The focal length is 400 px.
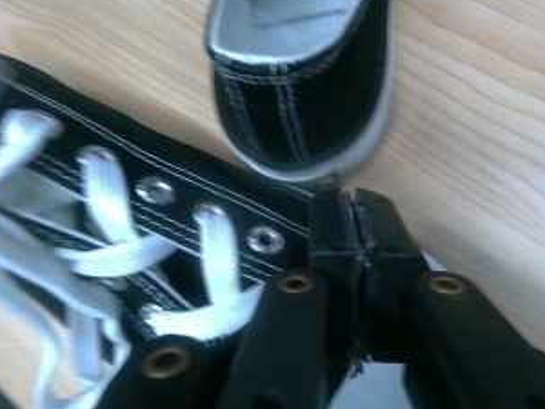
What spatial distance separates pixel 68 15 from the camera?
0.215m

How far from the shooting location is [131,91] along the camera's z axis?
196 millimetres

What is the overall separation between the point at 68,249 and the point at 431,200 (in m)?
0.135

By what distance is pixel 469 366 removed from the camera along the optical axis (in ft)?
0.167

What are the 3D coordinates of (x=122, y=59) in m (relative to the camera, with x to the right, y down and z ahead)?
(-0.073, -0.072, 0.202)

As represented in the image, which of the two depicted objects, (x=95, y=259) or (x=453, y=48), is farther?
(x=453, y=48)

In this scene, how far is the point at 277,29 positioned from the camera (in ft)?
0.602

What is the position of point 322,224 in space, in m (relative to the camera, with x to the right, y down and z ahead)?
(0.012, 0.005, 0.090)

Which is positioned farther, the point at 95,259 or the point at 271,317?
the point at 95,259

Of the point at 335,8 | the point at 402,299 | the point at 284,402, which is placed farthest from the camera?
the point at 335,8

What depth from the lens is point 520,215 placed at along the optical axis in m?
0.148

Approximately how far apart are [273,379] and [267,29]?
0.550 feet

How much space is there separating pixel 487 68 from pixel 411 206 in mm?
72

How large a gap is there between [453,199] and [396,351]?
9.6cm

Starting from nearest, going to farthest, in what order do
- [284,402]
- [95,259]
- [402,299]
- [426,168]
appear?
[284,402] < [402,299] < [95,259] < [426,168]

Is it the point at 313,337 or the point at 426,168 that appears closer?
the point at 313,337

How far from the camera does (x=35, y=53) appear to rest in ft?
0.698

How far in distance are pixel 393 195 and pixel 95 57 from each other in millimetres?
161

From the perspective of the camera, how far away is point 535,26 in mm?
165

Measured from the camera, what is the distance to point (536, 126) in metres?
0.155

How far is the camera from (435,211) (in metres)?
0.155

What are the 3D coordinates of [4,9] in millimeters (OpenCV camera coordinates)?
(-142, -104, 224)

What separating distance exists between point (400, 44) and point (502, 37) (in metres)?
0.045
